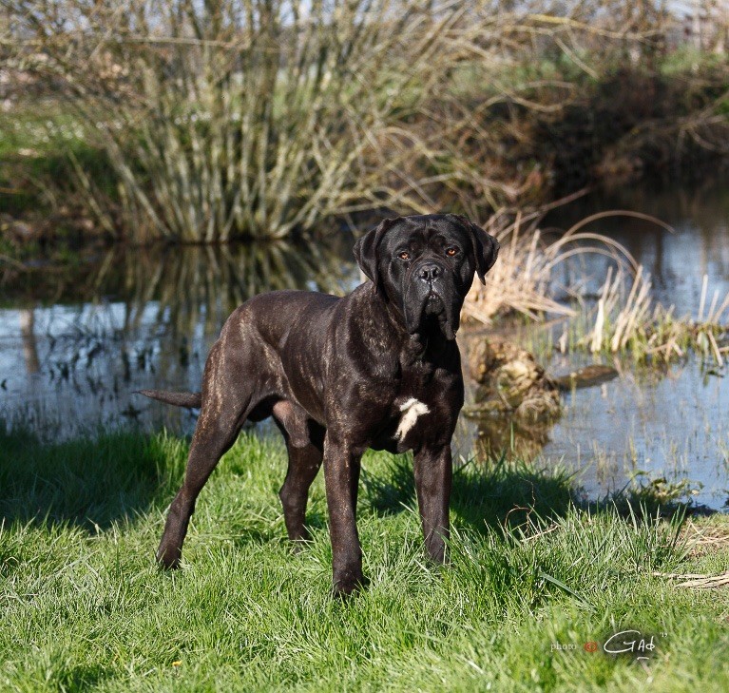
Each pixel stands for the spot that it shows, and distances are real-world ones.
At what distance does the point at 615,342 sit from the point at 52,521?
635cm

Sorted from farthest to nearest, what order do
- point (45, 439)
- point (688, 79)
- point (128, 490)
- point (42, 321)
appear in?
point (688, 79) → point (42, 321) → point (45, 439) → point (128, 490)

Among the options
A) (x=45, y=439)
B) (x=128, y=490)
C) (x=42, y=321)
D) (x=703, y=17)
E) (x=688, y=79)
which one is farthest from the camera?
(x=688, y=79)

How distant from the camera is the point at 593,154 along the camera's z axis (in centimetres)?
2981

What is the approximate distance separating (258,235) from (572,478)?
15207mm

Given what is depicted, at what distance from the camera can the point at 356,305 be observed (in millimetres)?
4941

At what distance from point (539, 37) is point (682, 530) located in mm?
16636

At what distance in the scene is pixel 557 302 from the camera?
44.0 ft

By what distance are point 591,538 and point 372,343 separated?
1.29m

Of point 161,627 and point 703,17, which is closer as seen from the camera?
point 161,627

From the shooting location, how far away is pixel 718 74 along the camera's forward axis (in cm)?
2934

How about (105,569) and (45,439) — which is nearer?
(105,569)

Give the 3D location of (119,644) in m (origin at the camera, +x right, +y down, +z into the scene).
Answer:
(-0.96, 1.16, 4.23)

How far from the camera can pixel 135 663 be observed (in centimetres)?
407

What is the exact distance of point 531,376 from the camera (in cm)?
902

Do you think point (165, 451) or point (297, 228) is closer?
point (165, 451)

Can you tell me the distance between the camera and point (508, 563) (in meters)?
4.26

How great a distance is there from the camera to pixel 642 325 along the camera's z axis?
10.9 meters

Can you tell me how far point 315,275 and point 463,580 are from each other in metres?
12.6

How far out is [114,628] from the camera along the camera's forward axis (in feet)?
14.5

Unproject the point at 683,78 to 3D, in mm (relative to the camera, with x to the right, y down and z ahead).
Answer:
(8173, -6860, 27797)

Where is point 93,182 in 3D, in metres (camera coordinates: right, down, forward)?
(-5.33, -3.22, 21.36)

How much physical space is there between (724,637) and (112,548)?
3.33 meters
